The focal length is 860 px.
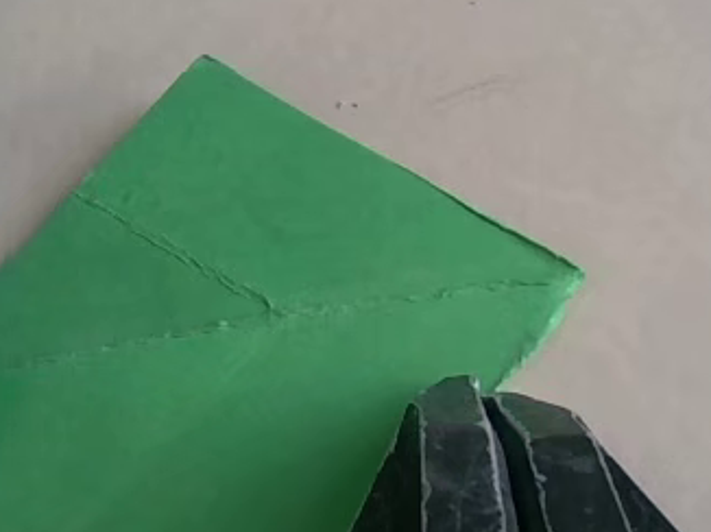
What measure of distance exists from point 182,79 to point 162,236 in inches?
1.36

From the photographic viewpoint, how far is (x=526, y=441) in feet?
0.250

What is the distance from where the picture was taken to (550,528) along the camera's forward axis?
65mm

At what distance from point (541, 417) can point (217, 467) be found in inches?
1.78

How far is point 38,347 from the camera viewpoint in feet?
0.411

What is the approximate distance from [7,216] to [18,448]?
4.7cm

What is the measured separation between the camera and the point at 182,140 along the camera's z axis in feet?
0.475

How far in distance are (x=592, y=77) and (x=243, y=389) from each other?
76 millimetres

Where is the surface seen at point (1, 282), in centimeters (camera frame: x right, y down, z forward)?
(-5.4, 0.3, 13.5)

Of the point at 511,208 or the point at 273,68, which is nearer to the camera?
the point at 511,208

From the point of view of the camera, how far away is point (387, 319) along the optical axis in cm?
11.7

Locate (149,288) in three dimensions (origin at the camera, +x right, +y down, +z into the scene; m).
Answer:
(-0.030, 0.003, 0.128)

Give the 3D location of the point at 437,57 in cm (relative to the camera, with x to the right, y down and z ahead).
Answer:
(1.4, -3.6, 14.9)

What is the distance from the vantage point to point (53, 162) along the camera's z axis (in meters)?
0.152

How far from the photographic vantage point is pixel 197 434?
112 millimetres

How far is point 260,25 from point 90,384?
0.257 feet

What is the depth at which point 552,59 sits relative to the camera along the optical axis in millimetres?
144

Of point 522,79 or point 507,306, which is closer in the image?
point 507,306

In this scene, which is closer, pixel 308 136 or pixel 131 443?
pixel 131 443

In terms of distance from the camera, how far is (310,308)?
0.119 metres
